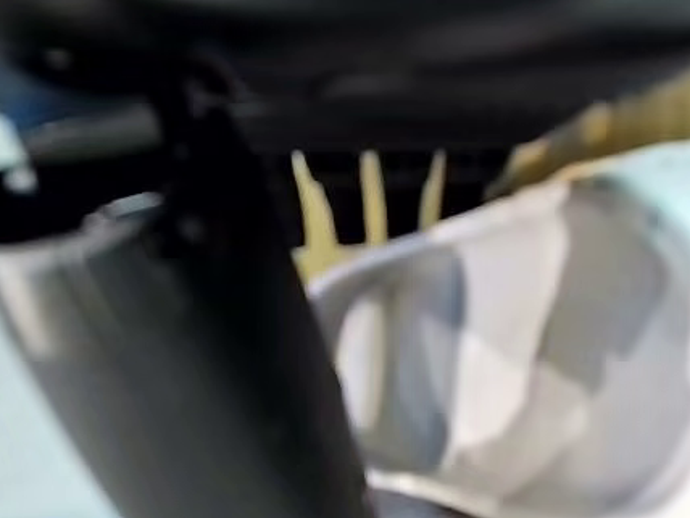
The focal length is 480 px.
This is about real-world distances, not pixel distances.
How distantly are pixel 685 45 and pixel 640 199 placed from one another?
34 millimetres

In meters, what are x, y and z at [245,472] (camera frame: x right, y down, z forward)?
(-0.012, 0.026, 0.063)

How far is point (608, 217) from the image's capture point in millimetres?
81

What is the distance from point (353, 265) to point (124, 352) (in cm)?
6.9

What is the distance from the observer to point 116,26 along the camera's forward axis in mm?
49

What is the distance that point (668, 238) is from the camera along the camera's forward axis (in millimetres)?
74

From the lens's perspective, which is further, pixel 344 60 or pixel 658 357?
pixel 658 357

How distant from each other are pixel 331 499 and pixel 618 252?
0.062 meters

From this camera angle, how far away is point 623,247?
0.080 metres

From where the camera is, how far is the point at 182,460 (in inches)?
2.38

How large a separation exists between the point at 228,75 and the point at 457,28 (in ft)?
0.086

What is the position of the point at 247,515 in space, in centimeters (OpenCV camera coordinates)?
(-1.2, 3.3, 6.6)

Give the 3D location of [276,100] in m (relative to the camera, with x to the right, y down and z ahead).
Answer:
(-0.008, -0.020, 0.061)

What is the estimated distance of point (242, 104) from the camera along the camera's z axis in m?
0.062

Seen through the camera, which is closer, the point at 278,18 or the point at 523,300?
the point at 278,18

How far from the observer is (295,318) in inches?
2.49

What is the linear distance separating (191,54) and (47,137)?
0.020m

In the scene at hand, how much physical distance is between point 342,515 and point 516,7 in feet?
0.231

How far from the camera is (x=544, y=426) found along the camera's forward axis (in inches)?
3.72

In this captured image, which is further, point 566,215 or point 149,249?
point 566,215

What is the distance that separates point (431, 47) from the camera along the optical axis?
0.048 metres
